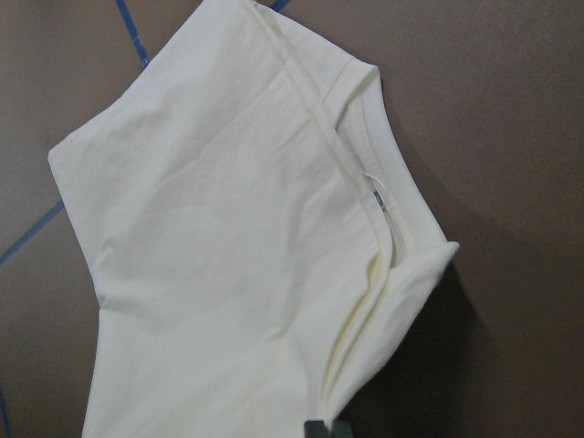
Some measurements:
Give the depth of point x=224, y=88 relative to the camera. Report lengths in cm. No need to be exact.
Its depth is about 37 cm.
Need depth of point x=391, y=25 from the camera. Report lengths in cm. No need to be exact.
The depth is 31 cm.
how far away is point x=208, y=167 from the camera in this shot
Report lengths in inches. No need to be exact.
I'd say 15 in.
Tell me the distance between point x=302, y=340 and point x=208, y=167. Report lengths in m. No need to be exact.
Around 0.17 m.
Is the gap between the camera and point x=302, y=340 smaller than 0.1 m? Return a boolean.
false
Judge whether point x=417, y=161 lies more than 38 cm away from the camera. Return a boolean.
false
